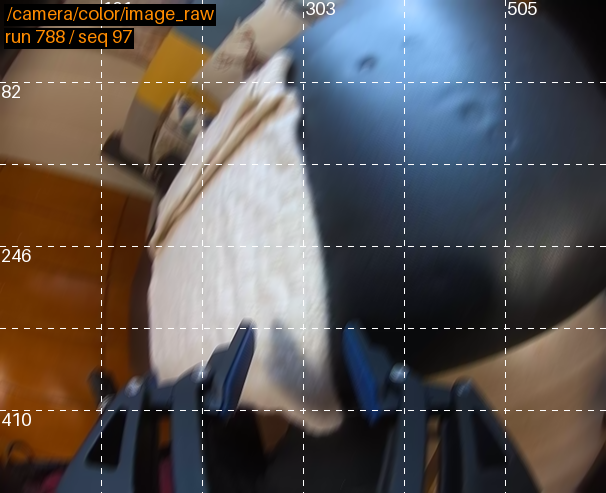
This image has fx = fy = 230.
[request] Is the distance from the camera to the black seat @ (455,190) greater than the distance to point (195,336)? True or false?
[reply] False
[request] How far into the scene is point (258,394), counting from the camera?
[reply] 0.162 metres, roughly.
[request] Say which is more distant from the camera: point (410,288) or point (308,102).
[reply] I think point (308,102).
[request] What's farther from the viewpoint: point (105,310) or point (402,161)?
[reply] I think point (105,310).
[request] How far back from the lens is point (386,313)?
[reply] Its depth is about 0.109 metres.
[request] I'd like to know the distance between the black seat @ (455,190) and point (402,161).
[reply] Around 0.036 metres, point to point.
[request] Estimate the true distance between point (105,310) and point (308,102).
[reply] Estimated: 1.480 metres.
